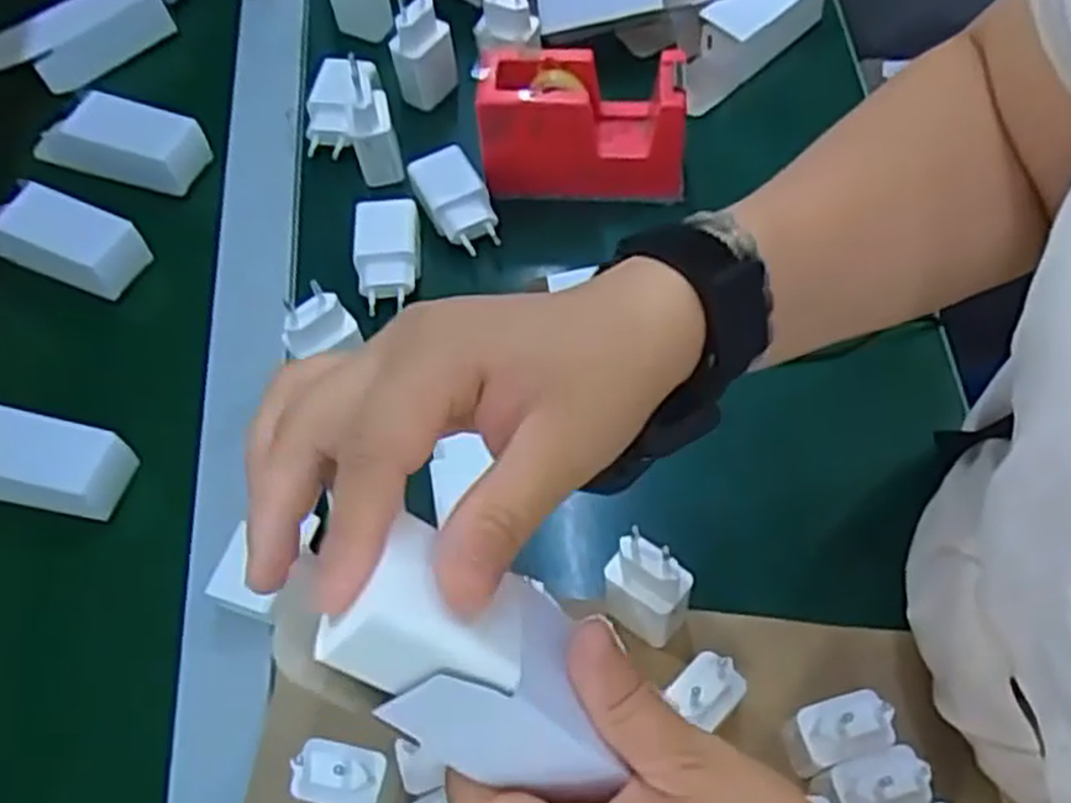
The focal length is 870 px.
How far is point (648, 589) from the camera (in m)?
0.424
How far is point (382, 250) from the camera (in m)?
0.550
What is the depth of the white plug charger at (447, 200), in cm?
57.3
